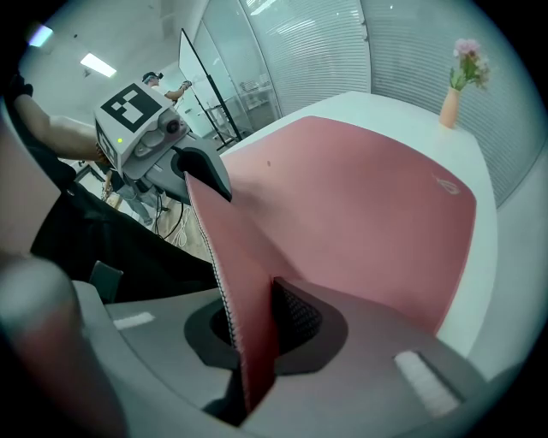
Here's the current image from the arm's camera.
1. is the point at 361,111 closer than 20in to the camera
yes
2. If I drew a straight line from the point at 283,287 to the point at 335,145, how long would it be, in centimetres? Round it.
24cm
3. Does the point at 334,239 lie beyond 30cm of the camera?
no
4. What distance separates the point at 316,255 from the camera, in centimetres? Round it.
13cm
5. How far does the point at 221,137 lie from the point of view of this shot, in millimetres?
2252mm
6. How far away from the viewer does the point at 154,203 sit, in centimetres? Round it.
169cm
